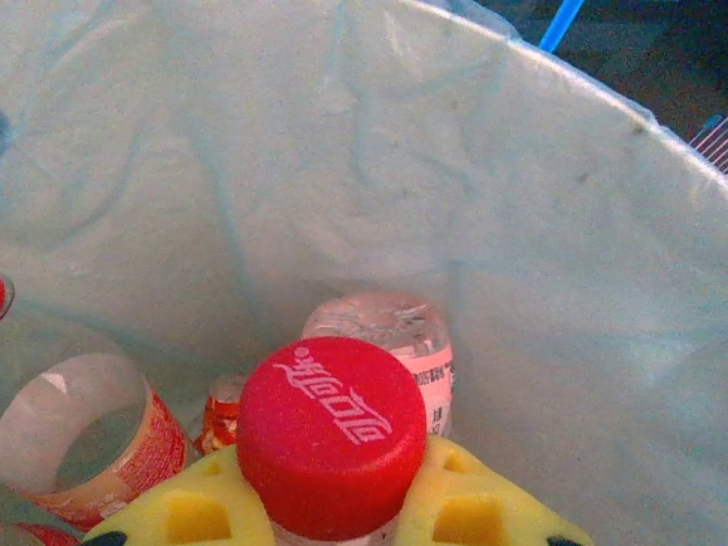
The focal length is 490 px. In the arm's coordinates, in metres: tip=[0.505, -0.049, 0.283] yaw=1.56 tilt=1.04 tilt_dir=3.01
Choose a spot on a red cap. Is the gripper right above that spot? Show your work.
Red cap: at (332, 418)
Where the gripper would land: (332, 481)
Offset right in the image ≈ -0.005 m
Offset up in the image ≈ 0.003 m
Image right, in the arm's axes = (cos(yaw), sin(yaw)) = (cos(1.56), sin(1.56)) = (0.011, 1.000)
Image up, in the arm's axes = (-sin(yaw), cos(yaw)) = (-1.000, 0.011)
Move = offset right × image right + offset up × image up = -0.005 × (0.011, 1.000) + 0.003 × (-1.000, 0.011) = (-0.003, -0.005) m
Goal = tip + move = (0.505, -0.049) + (-0.003, -0.005) = (0.502, -0.054) m
Length of the move = √((-0.003)² + (-0.005)²) = 0.006 m
Lined up (within 0.02 m)? 0.006 < 0.02, so yes
